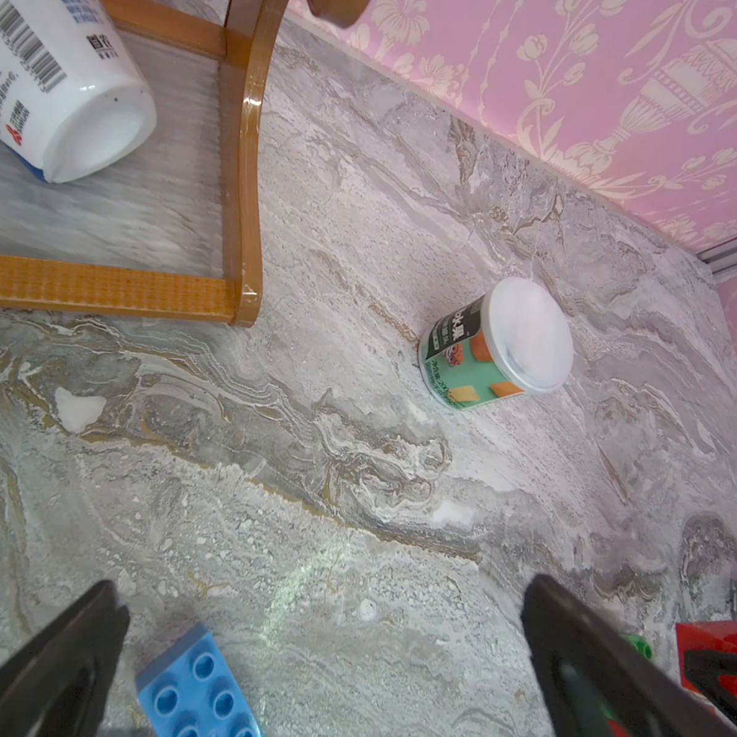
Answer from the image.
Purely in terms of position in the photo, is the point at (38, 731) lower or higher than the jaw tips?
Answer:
Lower.
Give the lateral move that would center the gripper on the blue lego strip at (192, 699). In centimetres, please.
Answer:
5.3 centimeters to the left.
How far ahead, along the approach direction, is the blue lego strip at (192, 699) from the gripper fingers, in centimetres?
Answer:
2.7 centimeters.
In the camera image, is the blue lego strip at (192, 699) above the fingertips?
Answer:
No.
